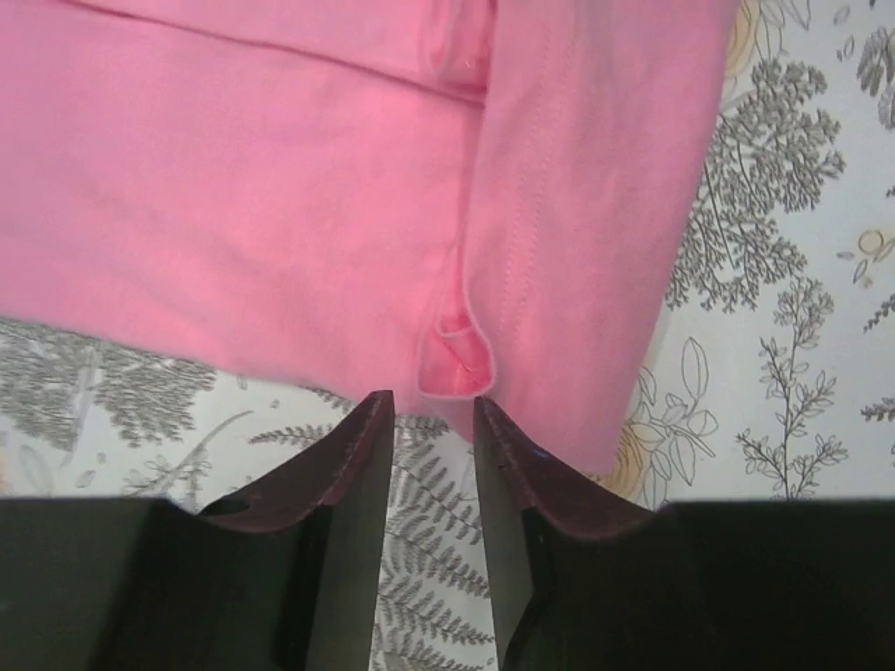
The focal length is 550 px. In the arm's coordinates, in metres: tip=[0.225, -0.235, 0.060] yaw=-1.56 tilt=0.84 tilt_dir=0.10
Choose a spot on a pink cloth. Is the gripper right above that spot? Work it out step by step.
Pink cloth: pixel (424, 199)
Where the gripper would land: (440, 393)
Offset right in the image ≈ -0.006 m
Offset up in the image ≈ 0.063 m
Image right, in the arm's axes = (cos(yaw), sin(yaw)) = (cos(-1.56), sin(-1.56)) = (0.011, -1.000)
Image up, in the arm's axes = (-sin(yaw), cos(yaw)) = (1.000, 0.011)
Move = offset right × image right + offset up × image up = -0.006 × (0.011, -1.000) + 0.063 × (1.000, 0.011) = (0.063, 0.007) m
New position = tip + move = (0.225, -0.235) + (0.063, 0.007) = (0.288, -0.228) m
Distance to move = √(0.063² + 0.007²) = 0.063 m
Lined up (within 0.02 m)? 0.063 ≥ 0.02, so no
